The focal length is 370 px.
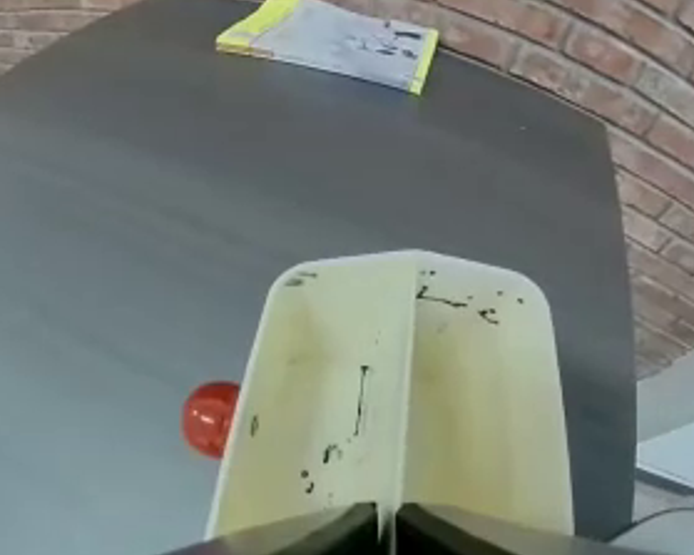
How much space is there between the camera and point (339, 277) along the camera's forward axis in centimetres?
15.4

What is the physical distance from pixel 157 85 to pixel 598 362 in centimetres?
50.9

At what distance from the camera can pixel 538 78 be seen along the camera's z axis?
508 mm

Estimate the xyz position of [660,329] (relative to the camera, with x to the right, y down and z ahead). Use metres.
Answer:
(0.730, 0.107, 0.702)

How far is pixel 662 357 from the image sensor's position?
2.453 ft

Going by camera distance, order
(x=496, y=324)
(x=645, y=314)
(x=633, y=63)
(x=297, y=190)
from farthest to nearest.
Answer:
(x=645, y=314), (x=633, y=63), (x=297, y=190), (x=496, y=324)

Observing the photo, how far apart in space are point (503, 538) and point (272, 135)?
13.94 inches

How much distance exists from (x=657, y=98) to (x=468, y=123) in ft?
1.10

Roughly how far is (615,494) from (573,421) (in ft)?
0.19

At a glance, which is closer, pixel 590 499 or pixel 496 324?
pixel 496 324

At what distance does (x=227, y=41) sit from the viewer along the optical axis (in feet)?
1.44

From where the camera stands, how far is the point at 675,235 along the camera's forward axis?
0.55 metres

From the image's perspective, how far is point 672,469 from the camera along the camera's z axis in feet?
2.51

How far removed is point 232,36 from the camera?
44.8 centimetres

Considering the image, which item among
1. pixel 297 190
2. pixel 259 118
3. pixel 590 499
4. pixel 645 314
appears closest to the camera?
pixel 590 499

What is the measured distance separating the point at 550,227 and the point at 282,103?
0.973 feet

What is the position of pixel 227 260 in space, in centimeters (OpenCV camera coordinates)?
(-8.2, -1.3, 25.6)

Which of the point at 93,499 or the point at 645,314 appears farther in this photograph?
the point at 645,314

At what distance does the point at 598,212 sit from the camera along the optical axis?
0.35m

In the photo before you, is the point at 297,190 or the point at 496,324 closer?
the point at 496,324

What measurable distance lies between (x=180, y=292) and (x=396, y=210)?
6.91 inches

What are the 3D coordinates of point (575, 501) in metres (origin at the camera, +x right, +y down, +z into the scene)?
(0.139, 0.135, 0.180)

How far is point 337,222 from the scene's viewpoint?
288 millimetres
